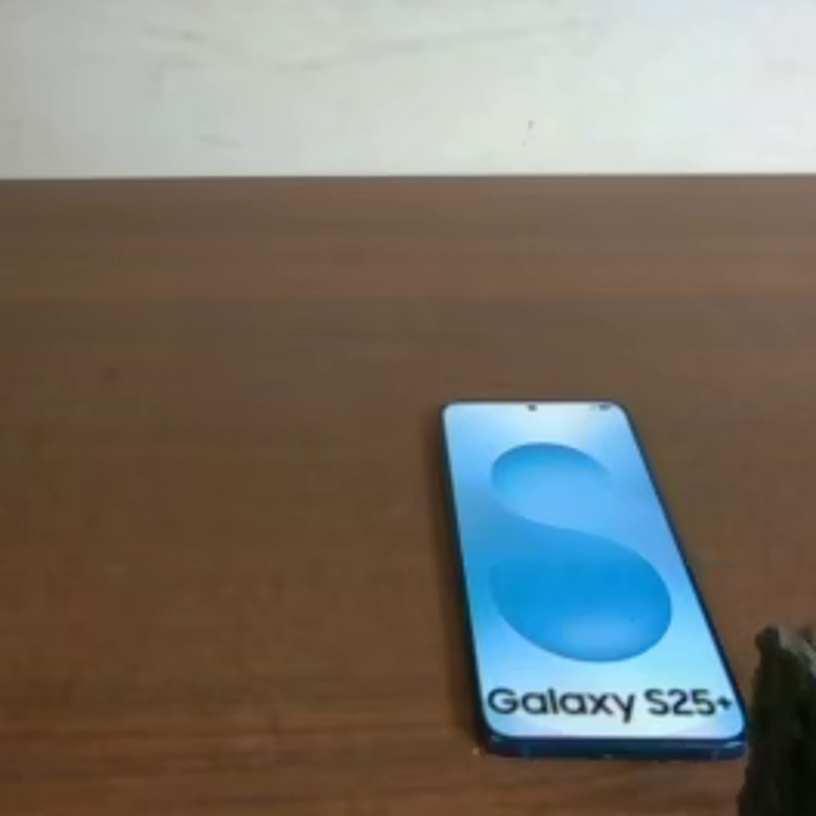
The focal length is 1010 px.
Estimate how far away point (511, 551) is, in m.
0.338
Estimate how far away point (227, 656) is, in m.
0.311
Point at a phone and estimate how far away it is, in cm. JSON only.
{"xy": [604, 672], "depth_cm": 29.5}
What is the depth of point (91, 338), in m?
0.470
